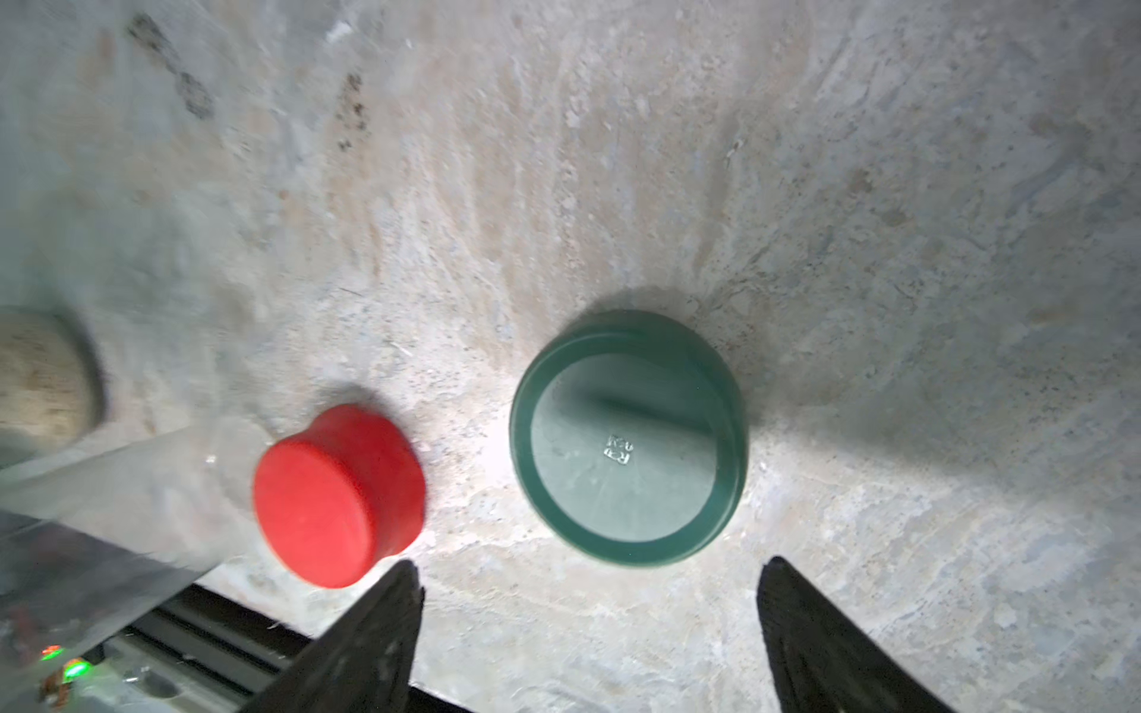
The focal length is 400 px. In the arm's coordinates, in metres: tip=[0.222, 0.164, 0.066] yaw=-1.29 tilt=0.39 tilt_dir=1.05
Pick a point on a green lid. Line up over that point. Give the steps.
Green lid: at (627, 412)
Spot straight below the gripper: (615, 498)
Gap right in the image: about 0.003 m
Gap up in the image: about 0.027 m
Image right, in the arm's axes = (cos(yaw), sin(yaw)) = (cos(-1.29), sin(-1.29)) = (0.277, -0.961)
Image up, in the arm's axes = (-sin(yaw), cos(yaw)) = (0.961, 0.277)
Move = gap right * image right + gap up * image up = 0.003 * (0.277, -0.961) + 0.027 * (0.961, 0.277) = (0.027, 0.005) m
New position = tip + move = (0.222, 0.164) + (0.027, 0.005) = (0.249, 0.169) m
Distance to move = sqrt(0.027^2 + 0.005^2) = 0.027 m
Already lined up (within 0.02 m)? 0.027 >= 0.02, so no
